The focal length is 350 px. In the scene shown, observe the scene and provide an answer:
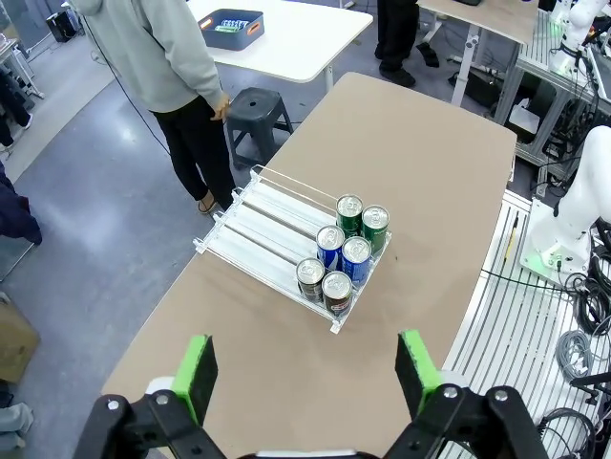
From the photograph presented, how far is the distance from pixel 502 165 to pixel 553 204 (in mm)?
1321

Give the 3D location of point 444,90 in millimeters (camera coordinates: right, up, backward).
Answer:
(1048, 1075, -2329)

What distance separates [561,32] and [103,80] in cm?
399.4

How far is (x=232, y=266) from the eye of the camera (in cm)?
75.6

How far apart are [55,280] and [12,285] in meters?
0.493

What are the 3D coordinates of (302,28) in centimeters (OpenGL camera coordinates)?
(-2.0, 84.8, -126.5)

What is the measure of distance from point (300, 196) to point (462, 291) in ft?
1.437

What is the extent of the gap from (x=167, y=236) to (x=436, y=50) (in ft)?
8.726

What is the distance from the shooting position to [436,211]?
0.785 metres

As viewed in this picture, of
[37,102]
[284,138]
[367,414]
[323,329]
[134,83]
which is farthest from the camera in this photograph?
[37,102]

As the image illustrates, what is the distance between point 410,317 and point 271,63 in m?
0.979

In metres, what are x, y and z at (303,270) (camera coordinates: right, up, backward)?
(-0.007, -0.068, -0.607)

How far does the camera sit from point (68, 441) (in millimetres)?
1272

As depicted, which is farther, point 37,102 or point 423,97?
point 37,102

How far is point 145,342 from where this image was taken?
2.235ft

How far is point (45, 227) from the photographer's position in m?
1.997

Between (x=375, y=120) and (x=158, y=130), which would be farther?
(x=158, y=130)

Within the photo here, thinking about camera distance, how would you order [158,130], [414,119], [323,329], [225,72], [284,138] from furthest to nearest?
[225,72], [158,130], [284,138], [414,119], [323,329]

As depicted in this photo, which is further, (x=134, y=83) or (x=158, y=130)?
(x=158, y=130)

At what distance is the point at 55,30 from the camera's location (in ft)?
11.188

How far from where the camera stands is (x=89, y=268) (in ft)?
5.914

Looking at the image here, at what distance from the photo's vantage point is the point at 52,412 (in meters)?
1.349

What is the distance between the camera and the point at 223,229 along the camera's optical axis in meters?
0.800
